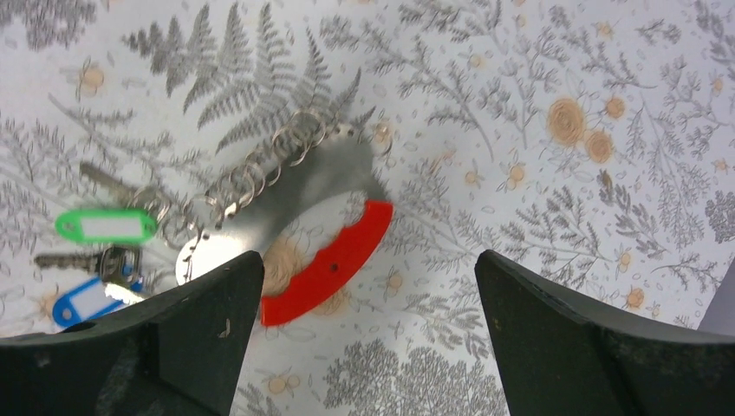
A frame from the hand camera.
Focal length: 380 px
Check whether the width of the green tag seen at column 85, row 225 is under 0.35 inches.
No.
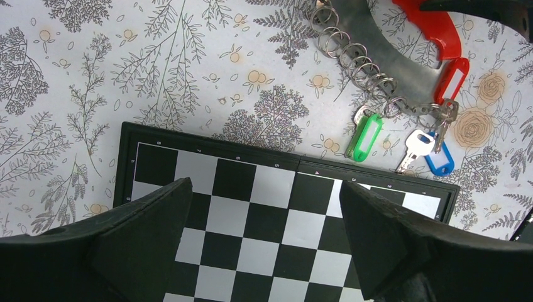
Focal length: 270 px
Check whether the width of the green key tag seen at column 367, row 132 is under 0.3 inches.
No.
